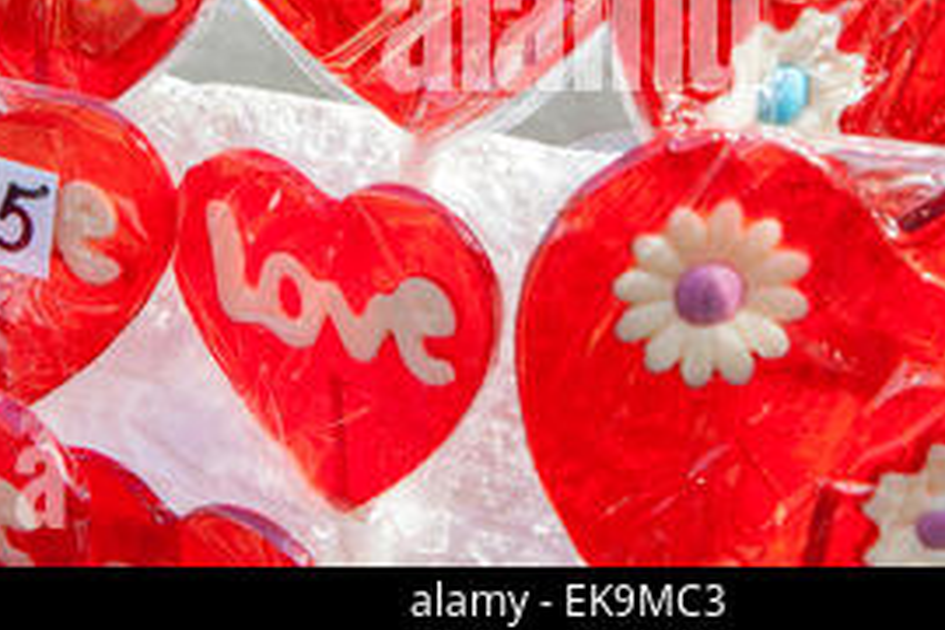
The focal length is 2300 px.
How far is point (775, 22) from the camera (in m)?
0.510
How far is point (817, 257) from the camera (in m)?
0.480
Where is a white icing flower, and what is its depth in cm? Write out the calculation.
Location: (712, 295)
Edge pixels: (617, 337), (803, 253)
Apparent size = sqrt((803 - 617)^2 + (337 - 253)^2) = 204 px
True size ≈ 4.2 cm
Depth = focal length * true size / apparent size = 2300 * 4.2 / 204 = 47.4 cm
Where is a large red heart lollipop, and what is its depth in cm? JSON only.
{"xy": [848, 362], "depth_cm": 48.5}
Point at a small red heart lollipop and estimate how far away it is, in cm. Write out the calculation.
Location: (337, 316)
Edge pixels: (204, 162), (446, 435)
Apparent size = sqrt((446 - 204)^2 + (435 - 162)^2) = 365 px
True size ≈ 8.3 cm
Depth = focal length * true size / apparent size = 2300 * 8.3 / 365 = 52.3 cm
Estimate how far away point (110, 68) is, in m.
0.543
